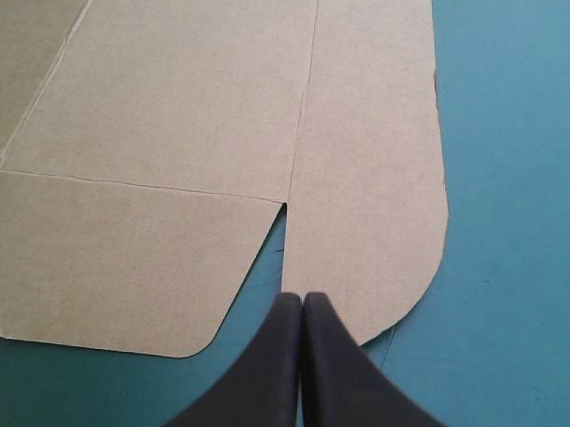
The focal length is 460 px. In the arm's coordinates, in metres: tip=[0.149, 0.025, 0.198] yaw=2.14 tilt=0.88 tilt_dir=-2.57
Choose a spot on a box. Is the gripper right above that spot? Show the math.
Box: pixel (185, 113)
Spot straight below the gripper: (297, 394)
Offset right in the picture ≈ -0.077 m
Offset up in the picture ≈ 0.175 m
Picture right, in the arm's axes = (cos(yaw), sin(yaw)) = (cos(2.14), sin(2.14)) = (-0.539, 0.842)
Picture up, in the arm's axes = (-sin(yaw), cos(yaw)) = (-0.842, -0.539)
Move = offset right × picture right + offset up × picture up = -0.077 × (-0.539, 0.842) + 0.175 × (-0.842, -0.539) = (-0.106, -0.159) m
New position = tip + move = (0.149, 0.025) + (-0.106, -0.159) = (0.043, -0.134) m
Length of the move = √((-0.106)² + (-0.159)²) = 0.191 m
Lined up (within 0.02 m)? 0.191 ≥ 0.02, so no
